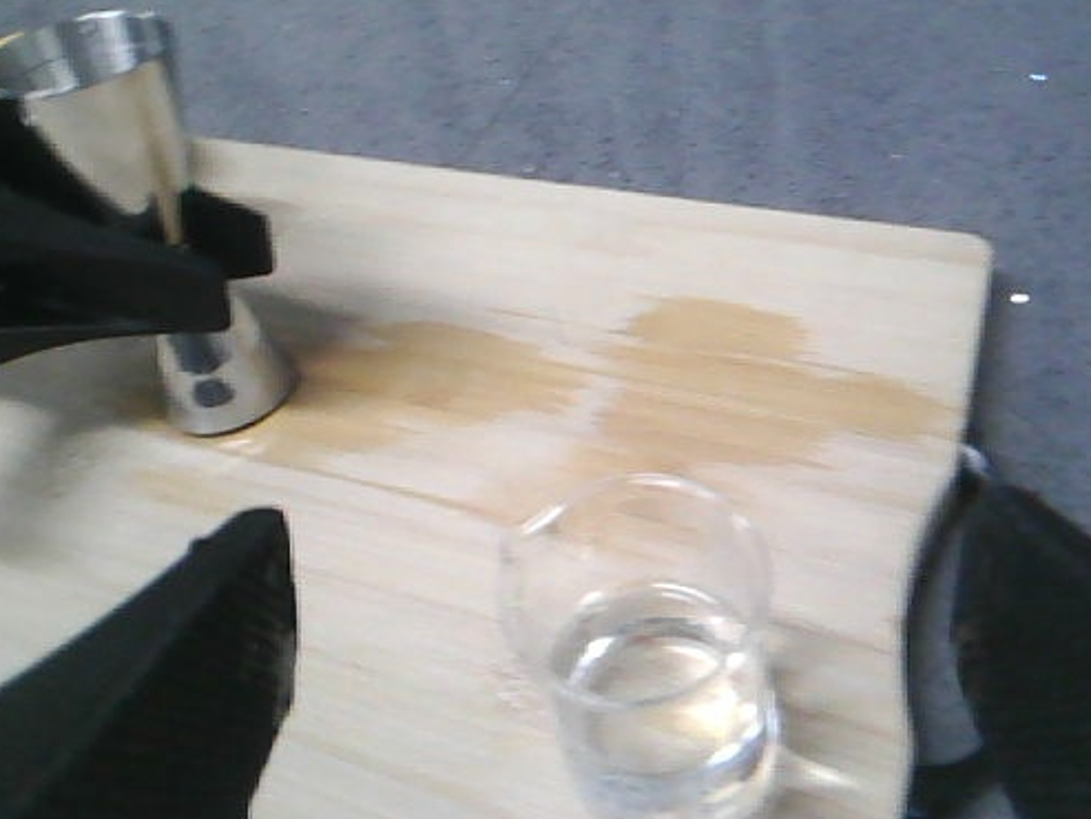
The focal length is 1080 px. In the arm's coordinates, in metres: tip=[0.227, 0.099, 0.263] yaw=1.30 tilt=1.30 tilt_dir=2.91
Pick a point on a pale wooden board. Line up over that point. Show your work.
Pale wooden board: at (510, 341)
Spot straight below the gripper: below the image
Error right in the image ≈ -0.054 m
Error up in the image ≈ 0.185 m
Image right, in the arm's axes = (cos(yaw), sin(yaw)) = (cos(1.30), sin(1.30)) = (0.267, 0.964)
Image up, in the arm's axes = (-sin(yaw), cos(yaw)) = (-0.964, 0.267)
Move = error right * image right + error up * image up = -0.054 * (0.267, 0.964) + 0.185 * (-0.964, 0.267) = (-0.193, -0.003) m
Target = tip + move = (0.227, 0.099) + (-0.193, -0.003) = (0.034, 0.096) m
Length of the move = sqrt((-0.193)^2 + (-0.003)^2) = 0.193 m
Lined up before moving (within 0.02 m)? 0.193 >= 0.02, so no
